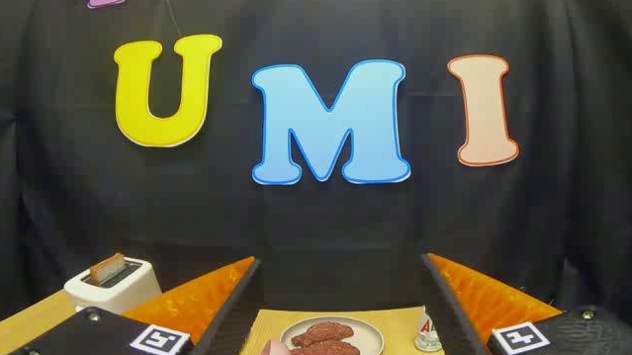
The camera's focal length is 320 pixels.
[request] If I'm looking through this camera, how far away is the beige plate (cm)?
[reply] 58.6 centimeters or so.
